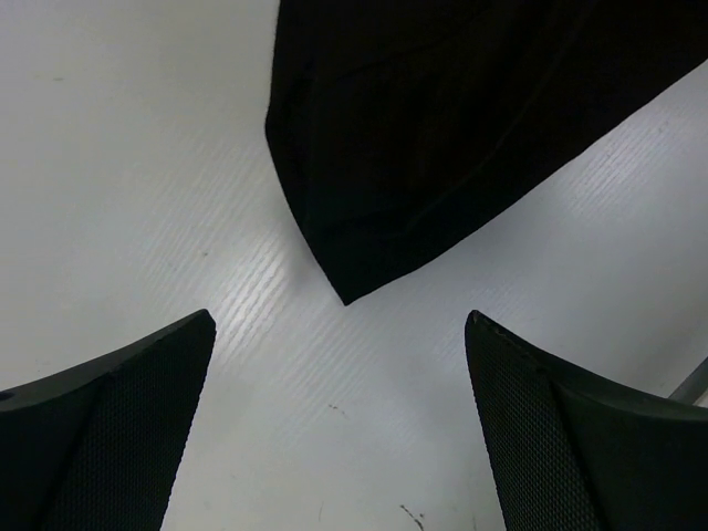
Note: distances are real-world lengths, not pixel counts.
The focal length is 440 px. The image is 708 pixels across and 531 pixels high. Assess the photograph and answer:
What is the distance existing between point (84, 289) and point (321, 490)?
0.652 feet

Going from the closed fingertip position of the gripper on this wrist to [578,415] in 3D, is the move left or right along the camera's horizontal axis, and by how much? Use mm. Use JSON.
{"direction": "right", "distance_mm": 45}

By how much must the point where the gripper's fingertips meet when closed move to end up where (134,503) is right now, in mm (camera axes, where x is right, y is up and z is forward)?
(-45, -37, -50)

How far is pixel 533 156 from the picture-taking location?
24.8cm

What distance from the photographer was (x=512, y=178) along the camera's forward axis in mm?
250

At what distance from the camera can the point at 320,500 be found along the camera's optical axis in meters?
0.29

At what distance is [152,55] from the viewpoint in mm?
239

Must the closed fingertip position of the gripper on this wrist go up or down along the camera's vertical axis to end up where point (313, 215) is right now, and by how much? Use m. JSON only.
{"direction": "up", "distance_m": 0.048}

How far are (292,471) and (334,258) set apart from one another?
147 mm

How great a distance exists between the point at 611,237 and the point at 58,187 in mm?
329

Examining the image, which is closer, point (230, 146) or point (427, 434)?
point (230, 146)

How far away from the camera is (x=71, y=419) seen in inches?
3.03

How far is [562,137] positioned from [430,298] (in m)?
0.12

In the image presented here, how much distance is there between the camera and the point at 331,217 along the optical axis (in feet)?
0.83

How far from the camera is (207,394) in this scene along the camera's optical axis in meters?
0.28

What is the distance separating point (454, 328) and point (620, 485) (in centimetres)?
20.5

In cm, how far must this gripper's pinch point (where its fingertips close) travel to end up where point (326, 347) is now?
12.5

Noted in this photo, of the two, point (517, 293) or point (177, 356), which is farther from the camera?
point (517, 293)

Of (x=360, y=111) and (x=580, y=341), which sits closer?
(x=360, y=111)

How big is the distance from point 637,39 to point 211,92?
0.779 feet

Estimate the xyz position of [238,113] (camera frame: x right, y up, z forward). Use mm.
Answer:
(-65, 88, 245)

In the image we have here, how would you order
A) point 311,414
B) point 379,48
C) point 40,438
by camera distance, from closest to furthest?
point 40,438
point 379,48
point 311,414

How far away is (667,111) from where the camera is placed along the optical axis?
24.4 cm

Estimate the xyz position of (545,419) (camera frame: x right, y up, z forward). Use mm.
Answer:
(39, -31, 88)

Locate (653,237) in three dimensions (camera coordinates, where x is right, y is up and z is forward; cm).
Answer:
(17.9, 1.9, 25.7)

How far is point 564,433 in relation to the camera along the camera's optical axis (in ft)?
0.26

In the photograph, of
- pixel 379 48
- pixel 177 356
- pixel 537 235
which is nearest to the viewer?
pixel 177 356
